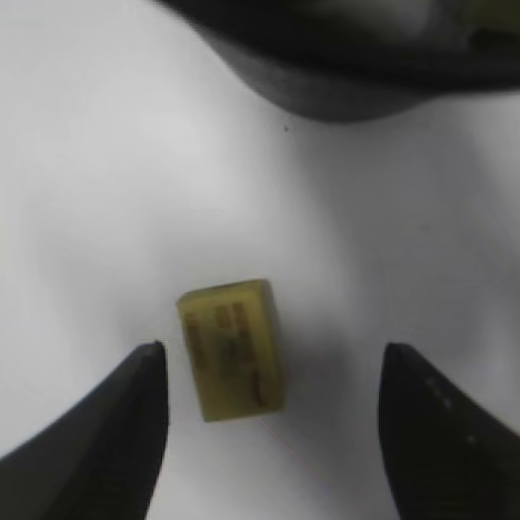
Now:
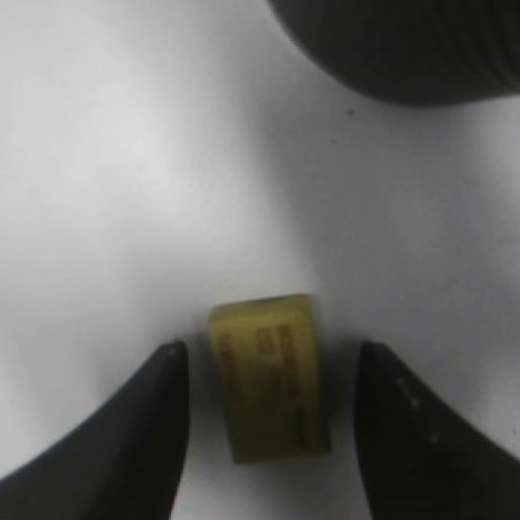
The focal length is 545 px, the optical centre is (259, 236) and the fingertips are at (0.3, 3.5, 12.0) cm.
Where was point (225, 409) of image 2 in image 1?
[194, 374]
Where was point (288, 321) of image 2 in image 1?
[241, 300]
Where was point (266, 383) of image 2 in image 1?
[225, 351]
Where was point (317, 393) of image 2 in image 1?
[272, 360]
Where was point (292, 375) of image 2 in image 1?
[248, 343]
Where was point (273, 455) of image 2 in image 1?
[236, 412]
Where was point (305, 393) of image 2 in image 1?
[259, 359]
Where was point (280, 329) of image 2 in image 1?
[235, 306]
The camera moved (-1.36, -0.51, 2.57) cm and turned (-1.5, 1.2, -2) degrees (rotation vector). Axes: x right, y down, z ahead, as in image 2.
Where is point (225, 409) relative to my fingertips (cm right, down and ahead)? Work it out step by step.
In image 1: (194, 374)
Lens distortion: small
Without the rotation = (194, 374) rotated by (1.5, -1.2, 2) degrees = (178, 357)
Disparity in y = 357 - 409 = -52 px
Pixels from centre = 357 - 236 = 121 px
Depth = (focal length · move down - pixels from centre · move ahead) / disparity = (545 · (-0.51) - 121 · 2.57) / (-52) = (-277.95 - 310.97) / (-52) = -588.92 / (-52) = 11.3 cm
Right of the camera = (x - centre x) · depth / focal length = (225 - 259) · 11.3 / 545 = -0.7 cm
Down from the camera = (y - centre y) · depth / focal length = (409 - 236) · 11.3 / 545 = 3.6 cm
From the fingertips = (right, down, depth) - fingertips = (-0.7, 3.6, 11.3) - (0.3, 3.5, 12.0) = (-1.0, 0.1, -0.7) cm
Between the fingers? yes
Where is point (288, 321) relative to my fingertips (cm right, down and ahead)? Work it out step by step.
In image 1: (241, 300)
Lens distortion: small
Without the rotation = (241, 300) rotated by (1.5, -1.2, 2) degrees = (228, 285)
Disparity in x = 228 - 288 = -60 px
Pixels from centre = 228 - 259 = -31 px
Depth = (focal length · move right - pixels from centre · move ahead) / disparity = (545 · (-1.36) - (-31) · 2.57) / (-60) = (-741.2 - (-79.67)) / (-60) = -661.53 / (-60) = 11.0 cm
Right of the camera = (x - centre x) · depth / focal length = (288 - 259) · 11.0 / 545 = 0.6 cm
Down from the camera = (y - centre y) · depth / focal length = (321 - 236) · 11.0 / 545 = 1.7 cm
From the fingertips = (right, down, depth) - fingertips = (0.6, 1.7, 11.0) - (0.3, 3.5, 12.0) = (0.3, -1.8, -1.0) cm
Between the fingers? no
